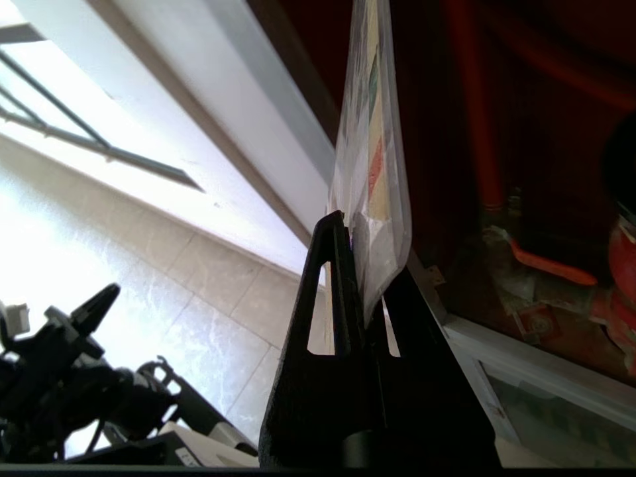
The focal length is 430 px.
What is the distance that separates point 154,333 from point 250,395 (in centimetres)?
73.7

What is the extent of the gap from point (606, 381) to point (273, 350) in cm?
151.6

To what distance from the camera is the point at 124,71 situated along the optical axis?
3.166 feet

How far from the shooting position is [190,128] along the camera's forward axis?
1.038 metres

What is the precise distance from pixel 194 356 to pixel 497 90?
194.9 centimetres

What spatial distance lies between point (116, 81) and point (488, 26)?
3.298 ft

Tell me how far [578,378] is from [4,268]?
388.5cm

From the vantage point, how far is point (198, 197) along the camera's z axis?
1.753 meters

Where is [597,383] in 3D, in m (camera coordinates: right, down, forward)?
(0.282, 0.146, 0.428)

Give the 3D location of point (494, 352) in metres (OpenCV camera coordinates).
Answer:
(0.206, 0.133, 0.500)

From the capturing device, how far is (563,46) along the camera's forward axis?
1.019 ft

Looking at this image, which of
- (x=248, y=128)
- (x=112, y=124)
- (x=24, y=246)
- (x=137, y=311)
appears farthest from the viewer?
(x=24, y=246)

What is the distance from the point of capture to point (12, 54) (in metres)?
1.693

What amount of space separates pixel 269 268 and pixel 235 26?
1894 millimetres

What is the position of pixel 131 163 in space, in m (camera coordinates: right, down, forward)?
(-0.891, -0.359, 2.033)

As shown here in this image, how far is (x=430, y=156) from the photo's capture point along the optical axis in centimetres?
42.8

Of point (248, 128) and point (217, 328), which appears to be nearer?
point (248, 128)

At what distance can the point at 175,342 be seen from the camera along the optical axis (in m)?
2.104

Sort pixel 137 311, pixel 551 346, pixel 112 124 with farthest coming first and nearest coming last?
1. pixel 137 311
2. pixel 112 124
3. pixel 551 346

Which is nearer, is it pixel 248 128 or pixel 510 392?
pixel 510 392

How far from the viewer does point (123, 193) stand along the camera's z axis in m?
2.948

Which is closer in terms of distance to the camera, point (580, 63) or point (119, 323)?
point (580, 63)

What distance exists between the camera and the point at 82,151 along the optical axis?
8.232ft
